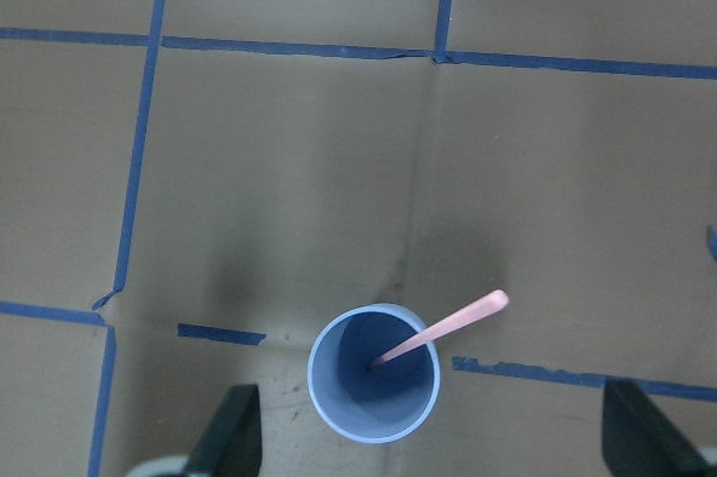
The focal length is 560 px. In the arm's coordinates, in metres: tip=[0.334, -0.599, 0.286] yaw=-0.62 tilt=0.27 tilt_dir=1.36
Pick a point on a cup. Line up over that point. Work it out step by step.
Cup: at (372, 404)
Spot straight below the gripper: (441, 340)
Error right in the image ~ -0.050 m
Error up in the image ~ -0.050 m
Image right, in the arm's axes = (cos(yaw), sin(yaw)) = (cos(-0.62), sin(-0.62)) = (0.814, -0.581)
Image up, in the arm's axes = (-sin(yaw), cos(yaw)) = (0.581, 0.814)
Move = error right * image right + error up * image up = -0.050 * (0.814, -0.581) + (-0.050) * (0.581, 0.814) = (-0.070, -0.012) m
New position = tip + move = (0.334, -0.599) + (-0.070, -0.012) = (0.264, -0.611) m
Distance to move = sqrt((-0.070)**2 + (-0.012)**2) = 0.071 m
Already lined up (within 0.02 m)? 0.071 >= 0.02, so no
